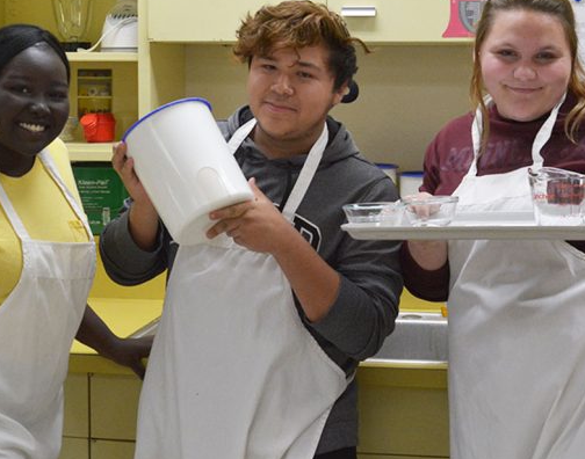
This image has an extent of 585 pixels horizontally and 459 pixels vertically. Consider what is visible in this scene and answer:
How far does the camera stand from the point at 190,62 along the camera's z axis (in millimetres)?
3346

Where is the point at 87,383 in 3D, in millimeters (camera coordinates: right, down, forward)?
(-439, 330, 2516)

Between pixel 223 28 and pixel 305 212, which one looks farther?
pixel 223 28

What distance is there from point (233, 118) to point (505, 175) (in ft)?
1.68

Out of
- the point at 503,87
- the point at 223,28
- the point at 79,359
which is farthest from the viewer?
the point at 223,28

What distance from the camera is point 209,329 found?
6.63 ft

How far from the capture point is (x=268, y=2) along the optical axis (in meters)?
2.89

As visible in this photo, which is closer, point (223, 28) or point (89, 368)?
point (89, 368)

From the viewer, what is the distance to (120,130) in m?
3.31

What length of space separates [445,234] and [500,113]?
276 millimetres

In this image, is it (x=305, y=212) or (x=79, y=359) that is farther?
(x=79, y=359)

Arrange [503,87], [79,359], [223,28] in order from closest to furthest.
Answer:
1. [503,87]
2. [79,359]
3. [223,28]

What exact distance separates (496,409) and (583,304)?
23cm

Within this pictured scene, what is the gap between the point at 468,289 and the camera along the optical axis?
1.98m

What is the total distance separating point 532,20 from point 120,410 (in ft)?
4.04

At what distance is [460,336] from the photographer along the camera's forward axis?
78.7 inches

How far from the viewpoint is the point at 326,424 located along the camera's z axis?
6.74ft

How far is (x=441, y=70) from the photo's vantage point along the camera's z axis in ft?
10.7

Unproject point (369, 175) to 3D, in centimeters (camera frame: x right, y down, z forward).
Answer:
(13, -9, 205)

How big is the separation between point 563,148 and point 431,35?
40.1 inches

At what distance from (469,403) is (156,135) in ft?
2.31

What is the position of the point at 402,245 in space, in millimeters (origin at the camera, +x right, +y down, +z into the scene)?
(195, 28, 2089)

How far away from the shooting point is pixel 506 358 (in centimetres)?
193
